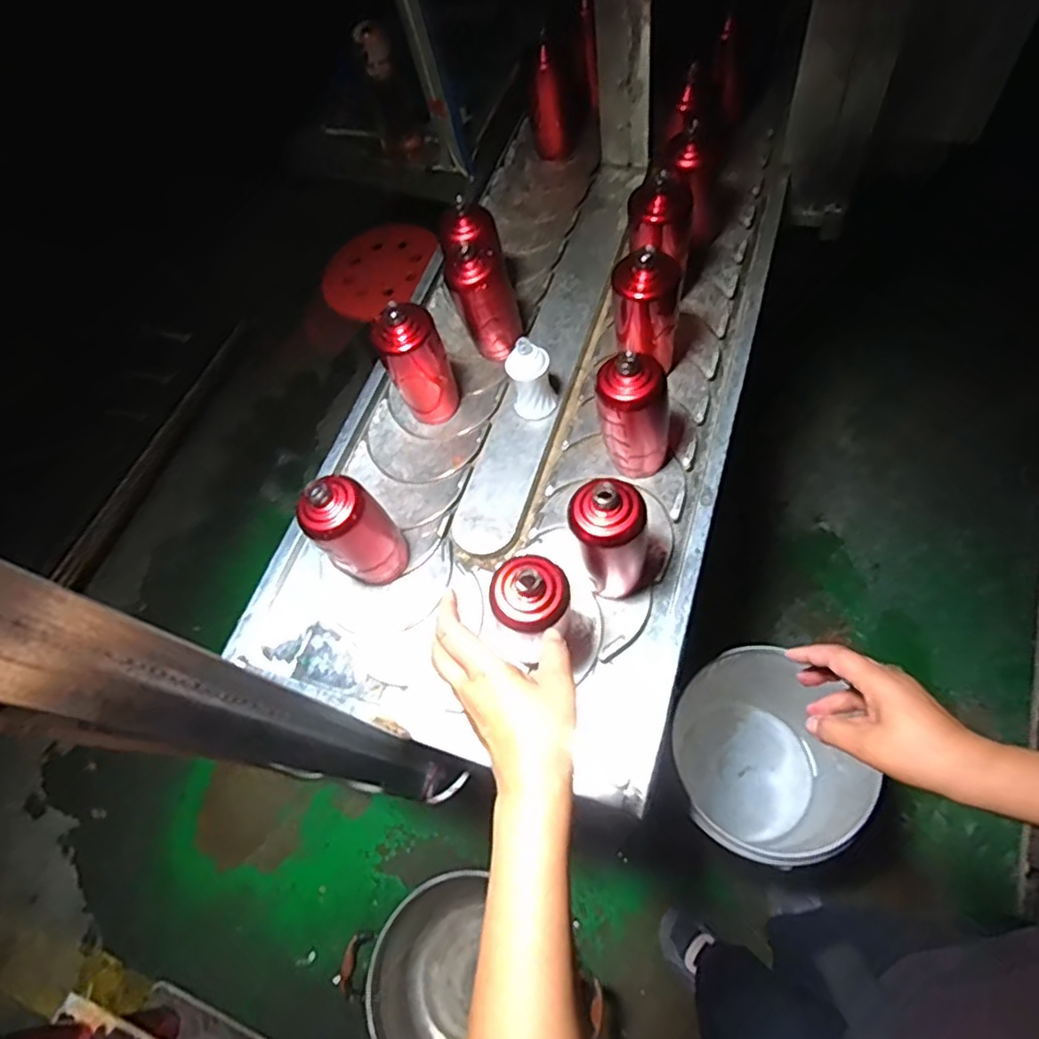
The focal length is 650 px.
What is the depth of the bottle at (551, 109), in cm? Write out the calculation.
Edge pixels: (542, 41), (556, 161)
True size ≈ 21.4 cm
Size in pixels = sqrt((556 - 542)^2 + (161 - 41)^2) = 121 px
Distance from the camera = focal length * true size / size in pixels = 650 * 21.4 / 121 = 115.0 cm
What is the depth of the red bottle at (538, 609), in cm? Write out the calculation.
Edge pixels: (532, 554), (532, 667)
True size ≈ 12.4 cm
Size in pixels = 667 - 554 = 113 px
Distance from the camera = focal length * true size / size in pixels = 650 * 12.4 / 113 = 71.3 cm
